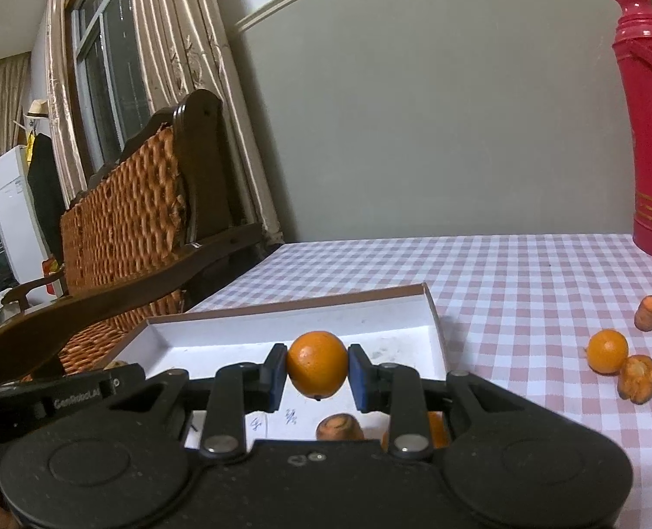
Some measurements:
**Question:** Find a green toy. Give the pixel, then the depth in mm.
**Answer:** I don't see the green toy anywhere in the frame.

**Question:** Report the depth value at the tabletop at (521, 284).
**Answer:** The depth is 318 mm.

